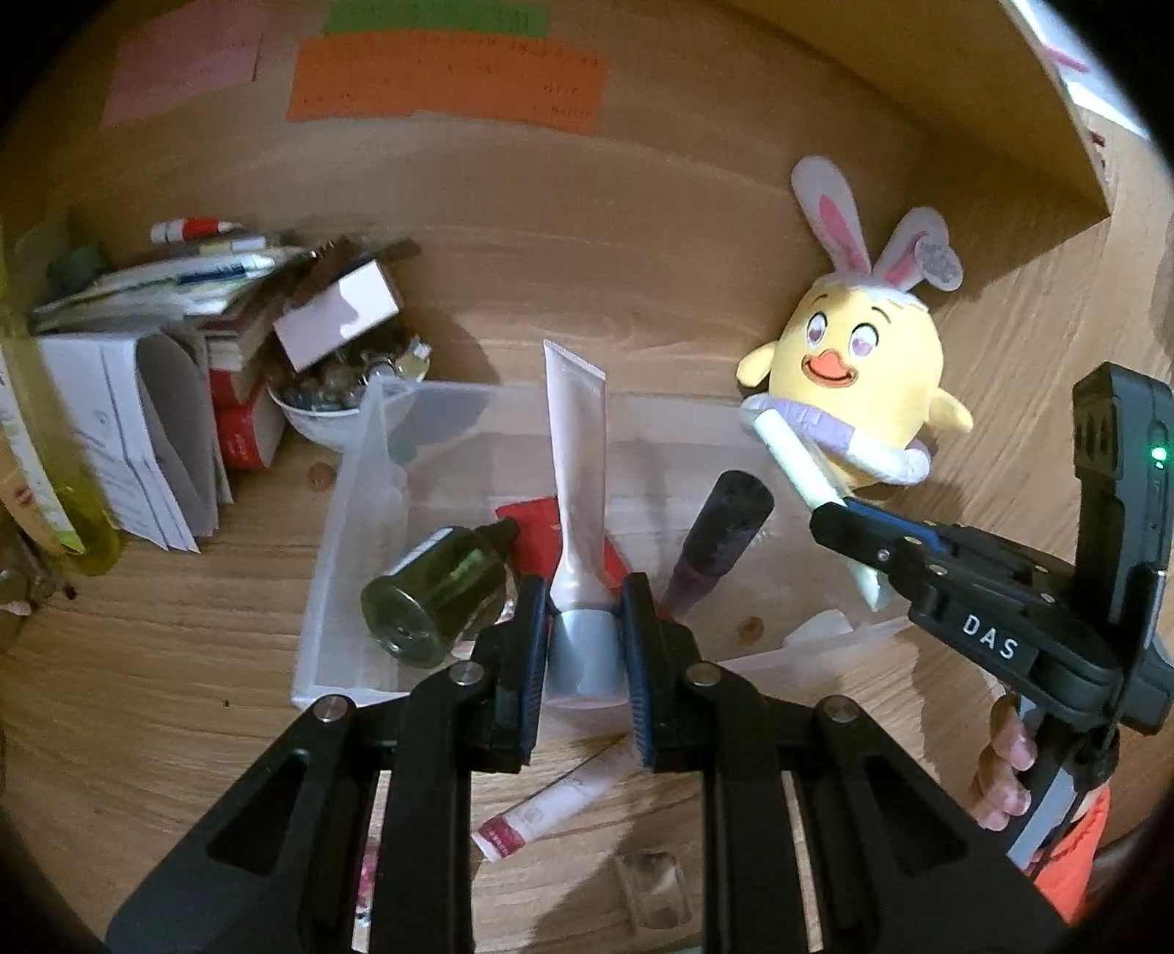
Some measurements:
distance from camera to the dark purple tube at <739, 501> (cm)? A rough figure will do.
17 cm
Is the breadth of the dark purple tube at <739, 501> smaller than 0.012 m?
no
